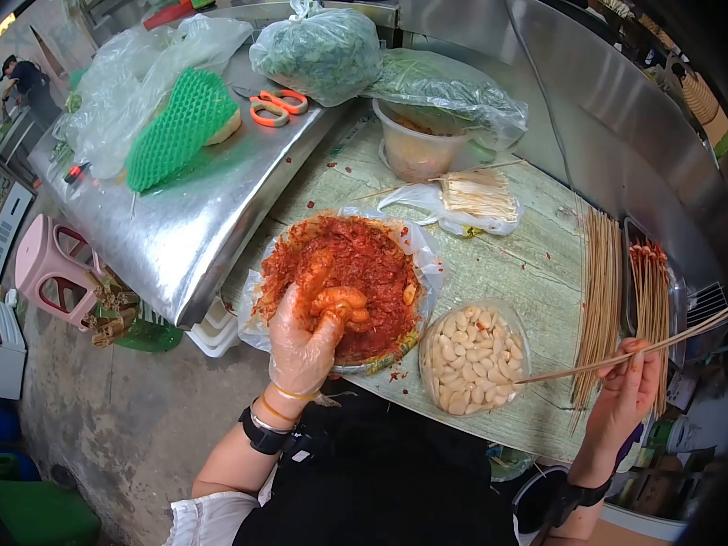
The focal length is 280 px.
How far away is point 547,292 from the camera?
0.417 meters

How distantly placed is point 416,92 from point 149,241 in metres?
0.422

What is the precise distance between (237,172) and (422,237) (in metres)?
0.257

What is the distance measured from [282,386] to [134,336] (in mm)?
753

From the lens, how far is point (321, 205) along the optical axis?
457 mm

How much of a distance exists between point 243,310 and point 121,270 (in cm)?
19.9

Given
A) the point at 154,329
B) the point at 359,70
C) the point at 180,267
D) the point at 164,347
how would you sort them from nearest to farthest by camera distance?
the point at 180,267 < the point at 359,70 < the point at 154,329 < the point at 164,347

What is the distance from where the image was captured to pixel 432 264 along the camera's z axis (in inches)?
12.76

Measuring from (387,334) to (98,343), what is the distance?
81.6 centimetres

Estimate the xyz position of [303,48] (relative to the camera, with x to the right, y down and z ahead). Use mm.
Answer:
(-74, -305, 283)

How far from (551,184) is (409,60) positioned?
407 millimetres

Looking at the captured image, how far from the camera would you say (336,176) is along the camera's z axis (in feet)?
1.562

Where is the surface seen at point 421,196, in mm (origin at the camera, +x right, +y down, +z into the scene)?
(96, -126, 447)

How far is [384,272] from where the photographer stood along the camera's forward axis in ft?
1.218

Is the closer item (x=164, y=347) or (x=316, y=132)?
(x=316, y=132)

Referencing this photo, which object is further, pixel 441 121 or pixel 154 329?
pixel 154 329

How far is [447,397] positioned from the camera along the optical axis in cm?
30.4

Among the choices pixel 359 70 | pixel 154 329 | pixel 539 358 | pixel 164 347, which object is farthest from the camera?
pixel 164 347

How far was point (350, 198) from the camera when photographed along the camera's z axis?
462 millimetres

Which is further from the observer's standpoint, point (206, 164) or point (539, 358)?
point (539, 358)

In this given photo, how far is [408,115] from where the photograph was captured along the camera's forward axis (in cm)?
36.7

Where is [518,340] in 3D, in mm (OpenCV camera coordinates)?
(211, 91, 331)

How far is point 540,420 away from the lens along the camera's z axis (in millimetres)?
349
